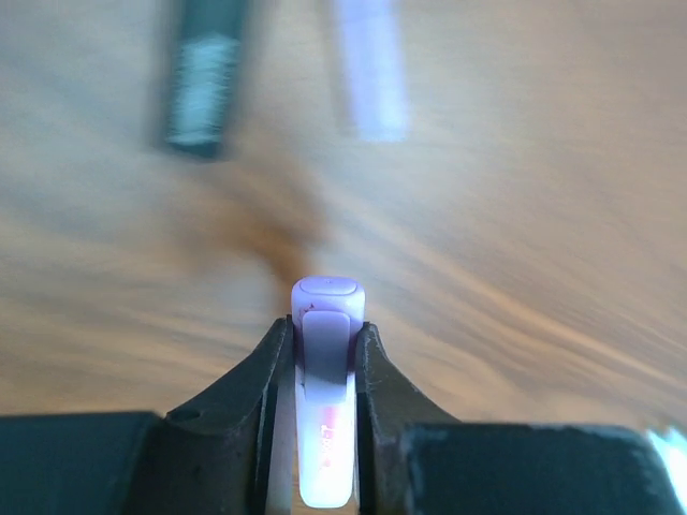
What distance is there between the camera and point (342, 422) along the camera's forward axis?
0.15 meters

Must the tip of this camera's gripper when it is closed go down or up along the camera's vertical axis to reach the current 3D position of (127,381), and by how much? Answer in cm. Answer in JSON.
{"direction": "down", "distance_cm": 3.0}

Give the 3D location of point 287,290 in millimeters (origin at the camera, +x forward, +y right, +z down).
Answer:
(187, -28, 13)

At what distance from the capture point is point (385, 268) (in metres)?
0.19

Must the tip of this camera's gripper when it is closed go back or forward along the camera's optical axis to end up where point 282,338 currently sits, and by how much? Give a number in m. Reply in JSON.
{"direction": "back", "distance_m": 0.029}

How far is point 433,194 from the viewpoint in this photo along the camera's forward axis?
184mm

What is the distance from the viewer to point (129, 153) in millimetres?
149

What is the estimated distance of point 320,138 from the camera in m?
0.16

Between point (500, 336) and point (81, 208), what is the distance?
206 mm

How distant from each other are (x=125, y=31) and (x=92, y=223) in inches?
2.70

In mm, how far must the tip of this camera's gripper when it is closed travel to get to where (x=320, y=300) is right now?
21

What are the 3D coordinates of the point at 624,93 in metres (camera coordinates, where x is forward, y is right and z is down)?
(0.185, 0.122, -0.075)

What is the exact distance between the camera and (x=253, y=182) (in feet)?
0.54

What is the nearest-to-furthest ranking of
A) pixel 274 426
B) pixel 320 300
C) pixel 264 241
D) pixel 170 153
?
pixel 274 426 → pixel 320 300 → pixel 170 153 → pixel 264 241

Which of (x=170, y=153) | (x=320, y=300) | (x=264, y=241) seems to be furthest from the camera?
(x=264, y=241)

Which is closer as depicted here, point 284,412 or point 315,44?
point 284,412

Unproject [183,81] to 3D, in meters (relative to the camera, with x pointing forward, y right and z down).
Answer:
(0.136, -0.055, -0.059)

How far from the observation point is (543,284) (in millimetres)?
220

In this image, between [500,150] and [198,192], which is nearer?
[198,192]

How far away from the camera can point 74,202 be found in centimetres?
15.2

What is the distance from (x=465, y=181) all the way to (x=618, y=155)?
0.08 m

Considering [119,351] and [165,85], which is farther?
[119,351]

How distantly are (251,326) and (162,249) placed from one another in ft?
0.17

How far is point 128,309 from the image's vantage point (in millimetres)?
173

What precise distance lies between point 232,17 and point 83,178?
3.08 inches

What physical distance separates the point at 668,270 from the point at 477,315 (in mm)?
121

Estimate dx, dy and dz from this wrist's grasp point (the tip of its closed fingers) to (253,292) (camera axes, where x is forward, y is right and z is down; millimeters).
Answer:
(35, -34, -11)
